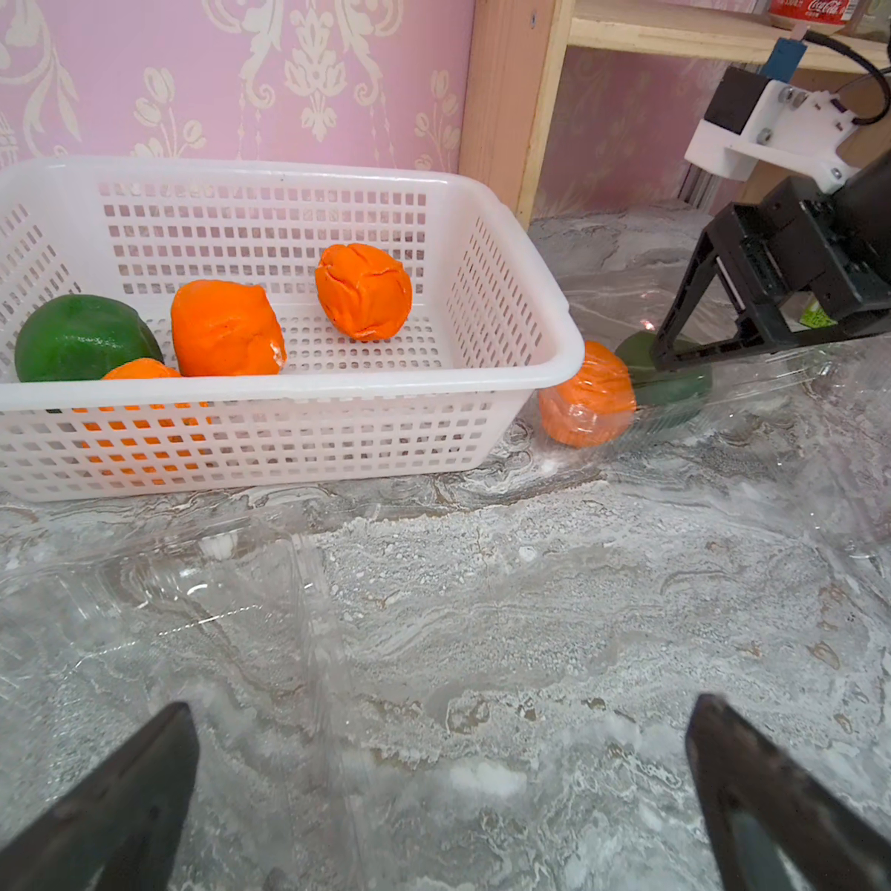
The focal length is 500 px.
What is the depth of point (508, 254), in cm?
35.5
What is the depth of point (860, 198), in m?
0.223
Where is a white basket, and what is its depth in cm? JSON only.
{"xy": [116, 227], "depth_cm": 38.5}
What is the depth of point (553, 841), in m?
0.205
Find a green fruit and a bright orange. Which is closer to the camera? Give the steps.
Green fruit: pixel (81, 335), depth ≈ 28.8 cm
Bright orange: pixel (363, 283), depth ≈ 38.3 cm
Compare the depths: 28.8 < 38.3
Closer: green fruit
